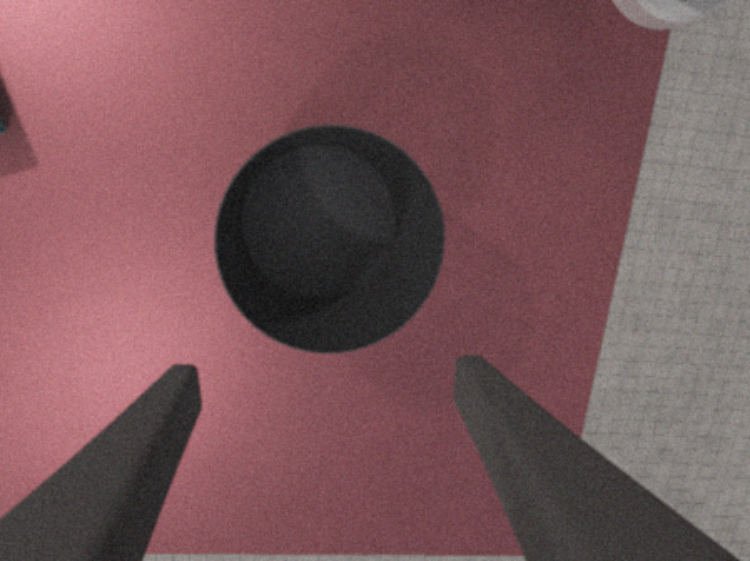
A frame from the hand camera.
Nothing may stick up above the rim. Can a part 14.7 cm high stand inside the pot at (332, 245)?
No
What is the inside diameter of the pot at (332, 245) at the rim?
11.4 cm
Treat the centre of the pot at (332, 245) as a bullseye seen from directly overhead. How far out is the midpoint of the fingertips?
1.8 cm
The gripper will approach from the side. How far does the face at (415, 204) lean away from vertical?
4°
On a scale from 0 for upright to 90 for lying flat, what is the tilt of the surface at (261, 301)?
4°
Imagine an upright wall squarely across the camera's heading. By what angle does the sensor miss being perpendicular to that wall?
17°
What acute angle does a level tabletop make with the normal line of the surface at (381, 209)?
90°
